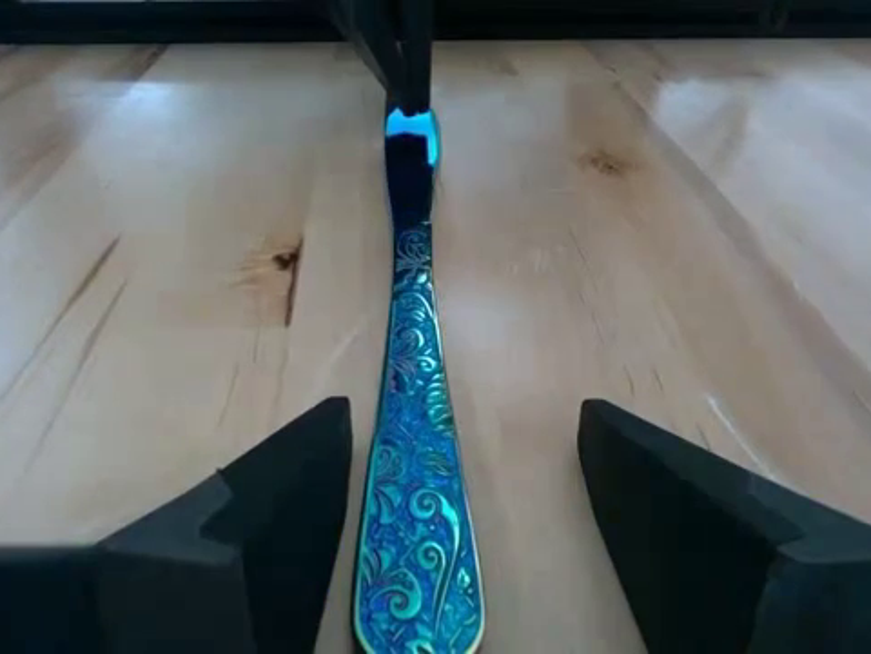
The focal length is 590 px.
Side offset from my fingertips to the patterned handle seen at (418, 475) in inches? 0.4 inches left
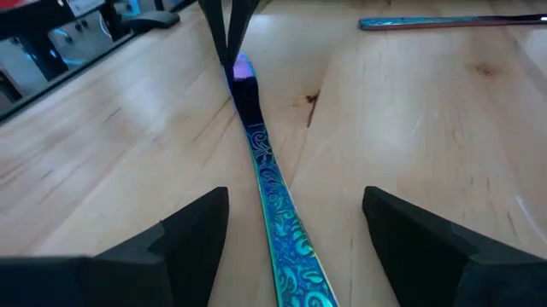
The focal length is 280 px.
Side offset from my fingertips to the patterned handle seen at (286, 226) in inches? 0.2 inches left
